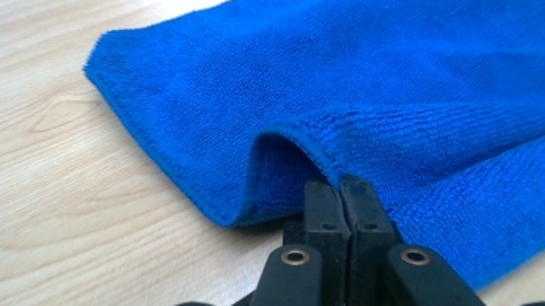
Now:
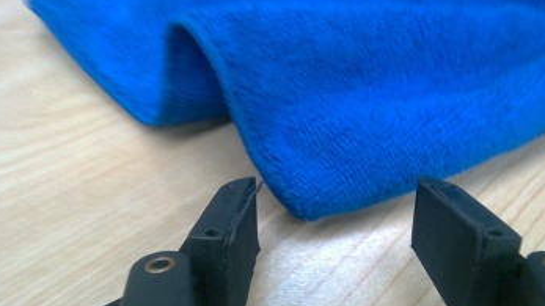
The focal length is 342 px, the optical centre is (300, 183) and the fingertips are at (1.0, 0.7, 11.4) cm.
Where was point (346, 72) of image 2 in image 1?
[419, 172]
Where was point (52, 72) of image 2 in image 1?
[108, 148]
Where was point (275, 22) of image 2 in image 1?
[371, 128]
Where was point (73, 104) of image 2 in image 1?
[130, 188]
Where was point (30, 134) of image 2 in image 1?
[86, 223]
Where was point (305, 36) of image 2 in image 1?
[395, 145]
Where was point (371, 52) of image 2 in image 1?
[448, 156]
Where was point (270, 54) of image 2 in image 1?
[357, 157]
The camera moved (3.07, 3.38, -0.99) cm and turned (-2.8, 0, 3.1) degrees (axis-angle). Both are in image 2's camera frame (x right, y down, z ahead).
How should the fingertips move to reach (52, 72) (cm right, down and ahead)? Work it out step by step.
In image 1: (108, 148)
Lens distortion: small
Corrected for the turn = (108, 148) rotated by (2.8, 0, -3.1) degrees = (105, 142)
Disparity in y = 142 - 72 = 70 px
Pixels from centre = 142 - 183 = -41 px
Depth = (focal length * move down - pixels from centre * move ahead) / disparity = (342 * 3.38 - (-41) * (-0.99)) / 70 = (1155.96 - 40.59) / 70 = 1115.37 / 70 = 15.9 cm
Right of the camera = (x - centre x) * depth / focal length = (52 - 300) * 15.9 / 342 = -11.5 cm
Down from the camera = (y - centre y) * depth / focal length = (72 - 183) * 15.9 / 342 = -5.2 cm
Offset = (right, down, depth) - fingertips = (-11.5, -5.2, 15.9) - (1.0, 0.7, 11.4) = (-12.5, -5.9, 4.5) cm
Between the fingers? no
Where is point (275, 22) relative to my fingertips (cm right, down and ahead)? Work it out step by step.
In image 1: (371, 128)
Lens distortion: small
Corrected for the turn = (371, 128) rotated by (2.8, 0, -3.1) degrees = (368, 107)
Disparity in x = 368 - 275 = 93 px
Pixels from centre = 368 - 300 = 68 px
Depth = (focal length * move right - pixels from centre * move ahead) / disparity = (342 * 3.07 - 68 * (-0.99)) / 93 = (1049.94 - (-67.32)) / 93 = 1117.26 / 93 = 12.0 cm
Right of the camera = (x - centre x) * depth / focal length = (275 - 300) * 12.0 / 342 = -0.9 cm
Down from the camera = (y - centre y) * depth / focal length = (22 - 183) * 12.0 / 342 = -5.6 cm
Offset = (right, down, depth) - fingertips = (-0.9, -5.6, 12.0) - (1.0, 0.7, 11.4) = (-1.9, -6.3, 0.6) cm
Between the fingers? no
